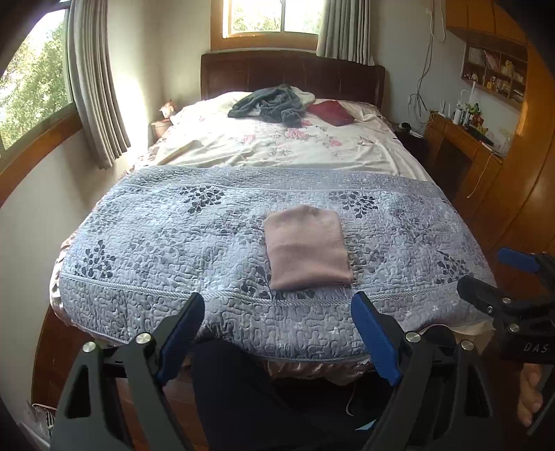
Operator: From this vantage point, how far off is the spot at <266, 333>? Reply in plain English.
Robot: The camera is separated from the spot at <266, 333> by 44.8 centimetres.
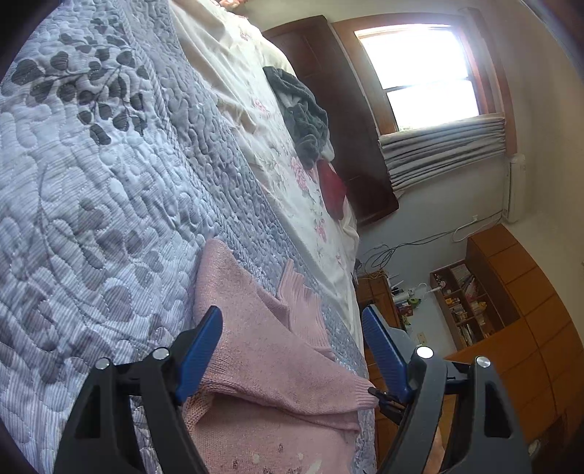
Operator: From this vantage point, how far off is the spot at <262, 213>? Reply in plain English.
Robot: The camera is separated from the spot at <262, 213> by 43.0 centimetres.
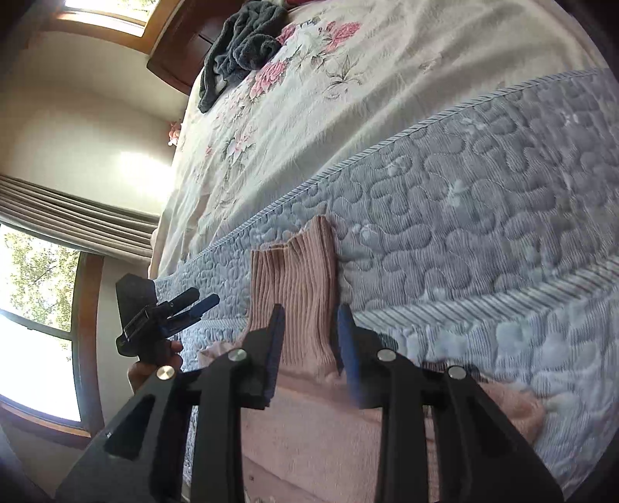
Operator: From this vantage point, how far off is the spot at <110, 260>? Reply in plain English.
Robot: The camera is separated from the spot at <110, 260> by 116.2 centimetres.
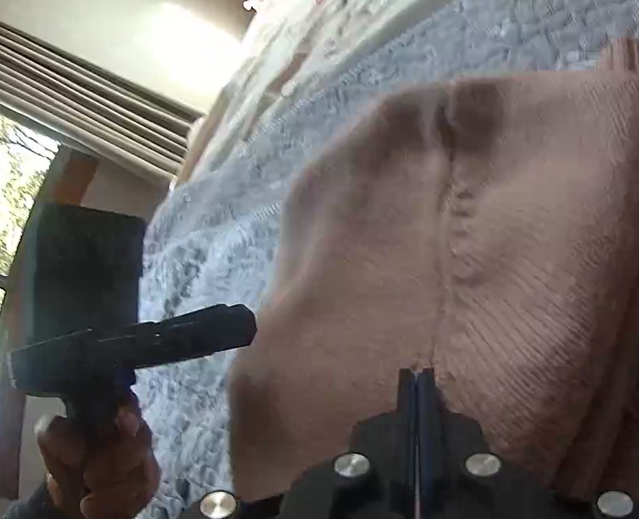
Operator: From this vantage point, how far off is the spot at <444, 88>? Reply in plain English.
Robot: The camera is separated from the spot at <444, 88> by 16.2 centimetres.
